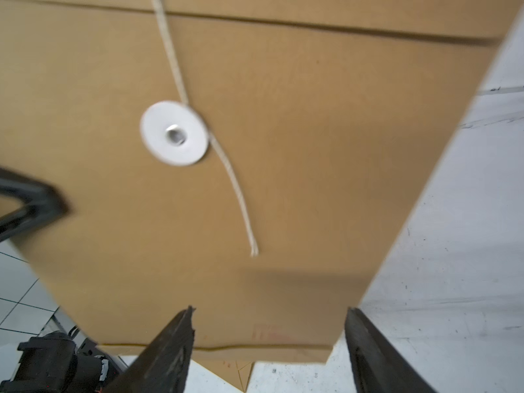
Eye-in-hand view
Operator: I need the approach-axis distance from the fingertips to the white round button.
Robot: Looks like 28 mm.
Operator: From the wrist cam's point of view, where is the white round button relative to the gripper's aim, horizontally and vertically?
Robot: 39 mm left and 68 mm up.
